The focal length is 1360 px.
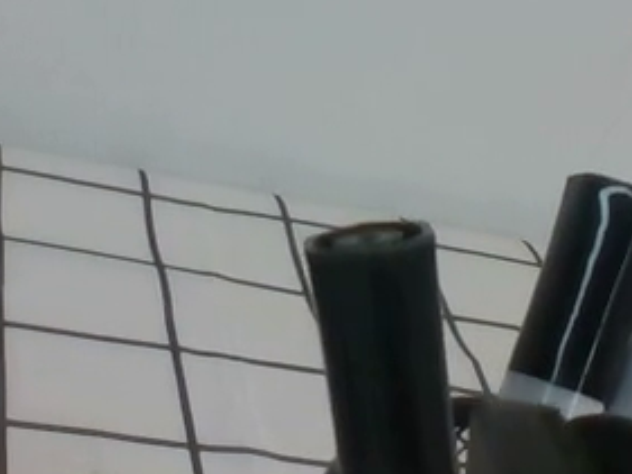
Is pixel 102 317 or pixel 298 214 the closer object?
pixel 102 317

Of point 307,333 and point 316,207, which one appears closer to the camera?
point 307,333

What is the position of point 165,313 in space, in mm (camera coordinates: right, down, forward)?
(-43, 22, 389)

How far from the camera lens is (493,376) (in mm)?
414

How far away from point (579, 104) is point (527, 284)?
65mm

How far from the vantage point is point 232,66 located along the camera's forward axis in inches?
17.43

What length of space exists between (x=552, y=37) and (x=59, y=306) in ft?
0.634

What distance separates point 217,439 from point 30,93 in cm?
14.7

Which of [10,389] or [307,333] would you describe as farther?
[307,333]

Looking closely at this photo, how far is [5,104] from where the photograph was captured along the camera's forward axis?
43.4 centimetres

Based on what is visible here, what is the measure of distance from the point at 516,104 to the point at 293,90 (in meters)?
0.079

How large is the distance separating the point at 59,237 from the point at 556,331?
23.9 cm

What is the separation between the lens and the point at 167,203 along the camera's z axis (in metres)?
0.444

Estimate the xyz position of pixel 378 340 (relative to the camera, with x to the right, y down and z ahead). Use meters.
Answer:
(0.007, 0.012, 0.161)

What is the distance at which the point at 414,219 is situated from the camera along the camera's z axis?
1.615 ft

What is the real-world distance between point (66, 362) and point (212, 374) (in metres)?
0.041

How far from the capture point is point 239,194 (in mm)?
463

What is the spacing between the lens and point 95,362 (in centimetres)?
35.9

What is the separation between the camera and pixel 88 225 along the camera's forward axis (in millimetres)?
417

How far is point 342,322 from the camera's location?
16.2cm

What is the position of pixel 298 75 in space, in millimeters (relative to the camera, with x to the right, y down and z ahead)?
(-6, -54, 449)

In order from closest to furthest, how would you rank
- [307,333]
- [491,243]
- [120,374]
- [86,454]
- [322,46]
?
[86,454]
[120,374]
[307,333]
[322,46]
[491,243]

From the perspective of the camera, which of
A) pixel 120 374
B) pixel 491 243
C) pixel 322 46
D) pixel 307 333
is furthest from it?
pixel 491 243
